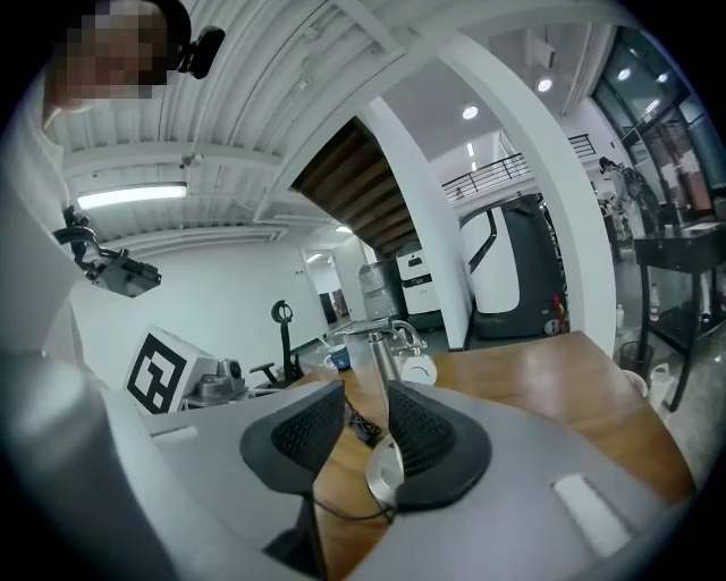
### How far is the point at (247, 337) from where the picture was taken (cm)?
approx. 222 centimeters

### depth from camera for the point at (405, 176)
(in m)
approx. 1.10 meters

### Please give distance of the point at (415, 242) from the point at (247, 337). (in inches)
approx. 103 inches

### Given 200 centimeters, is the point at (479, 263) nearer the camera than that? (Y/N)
Y

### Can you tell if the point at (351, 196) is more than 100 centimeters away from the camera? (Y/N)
Y

